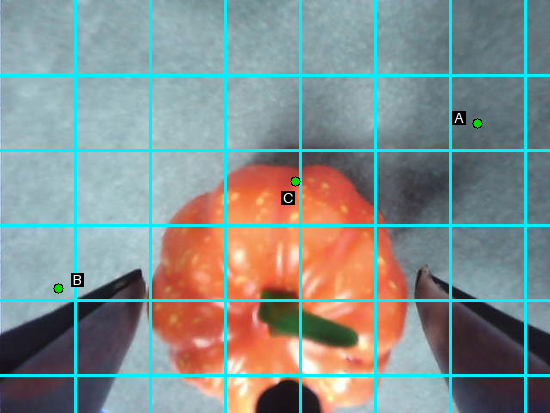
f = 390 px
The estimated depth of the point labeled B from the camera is 18 cm.
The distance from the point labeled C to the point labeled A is 8 cm.
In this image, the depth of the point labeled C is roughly 11 cm.
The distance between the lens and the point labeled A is 14 cm.
